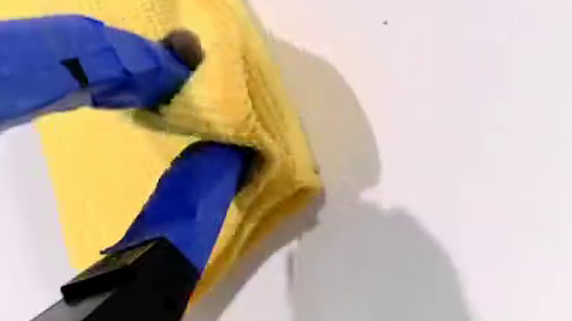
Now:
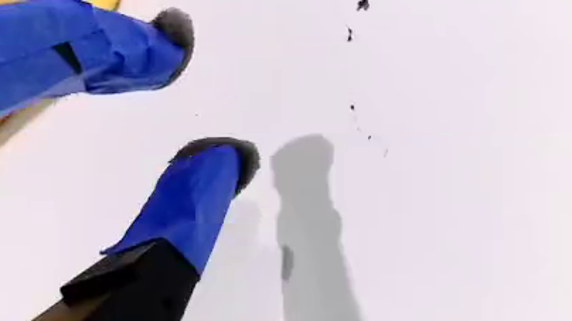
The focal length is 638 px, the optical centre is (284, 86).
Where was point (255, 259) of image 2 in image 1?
[528, 213]
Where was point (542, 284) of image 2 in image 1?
out of view
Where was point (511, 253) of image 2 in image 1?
out of view
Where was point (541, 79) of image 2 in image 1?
out of view
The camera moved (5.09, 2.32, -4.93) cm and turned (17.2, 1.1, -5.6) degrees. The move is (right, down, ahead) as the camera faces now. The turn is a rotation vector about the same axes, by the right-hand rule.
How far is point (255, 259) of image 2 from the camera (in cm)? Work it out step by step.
Same point in image 1: (528, 213)
Lens distortion: small
Without the rotation = (528, 213) rotated by (-17.2, -1.1, 5.6) degrees = (517, 456)
Parallax in x = 517 - 255 = 262 px
Pixels from centre = 517 - 284 = 233 px
Depth = (focal length * move right - pixels from centre * move ahead) / parallax = (638 * 5.09 - 233 * (-4.93)) / 262 = (3247.42 - (-1148.69)) / 262 = 4396.11 / 262 = 16.8 cm
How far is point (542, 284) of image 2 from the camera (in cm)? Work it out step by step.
Same point in image 1: out of view, so can't triangulate
Depth by eye ~ 11.7 cm
